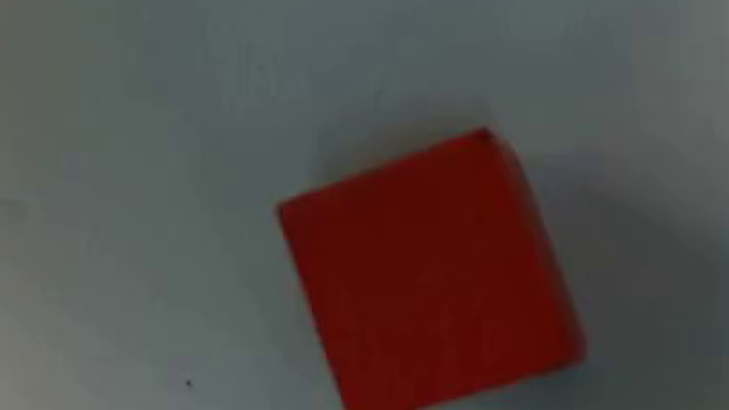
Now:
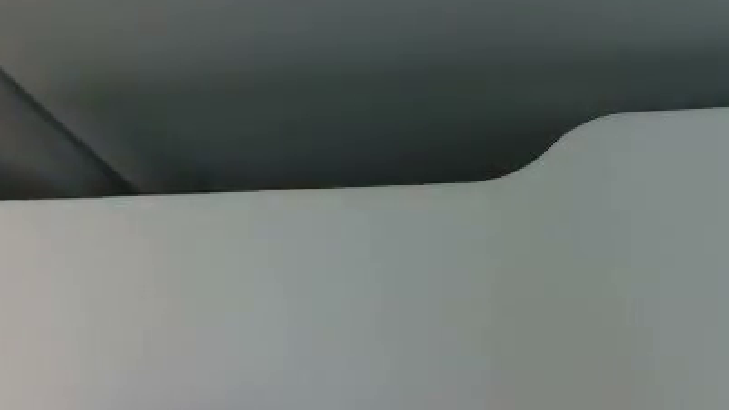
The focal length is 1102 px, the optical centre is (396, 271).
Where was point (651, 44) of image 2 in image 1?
out of view
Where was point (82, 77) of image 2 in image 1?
out of view
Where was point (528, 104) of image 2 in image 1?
out of view
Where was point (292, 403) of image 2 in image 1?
out of view
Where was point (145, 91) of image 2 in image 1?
out of view
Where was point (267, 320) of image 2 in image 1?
out of view
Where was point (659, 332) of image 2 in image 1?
out of view
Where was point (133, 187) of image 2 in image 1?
out of view
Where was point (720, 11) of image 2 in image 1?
out of view
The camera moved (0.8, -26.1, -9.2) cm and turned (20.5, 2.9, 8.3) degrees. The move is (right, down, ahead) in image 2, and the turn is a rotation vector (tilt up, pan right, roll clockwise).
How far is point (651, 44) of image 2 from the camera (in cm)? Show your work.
Match in image 1: out of view, so can't triangulate
Depth by eye ≈ 48.2 cm
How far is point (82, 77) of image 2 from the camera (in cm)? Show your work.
Match in image 1: out of view, so can't triangulate
Depth by eye ≈ 54.2 cm
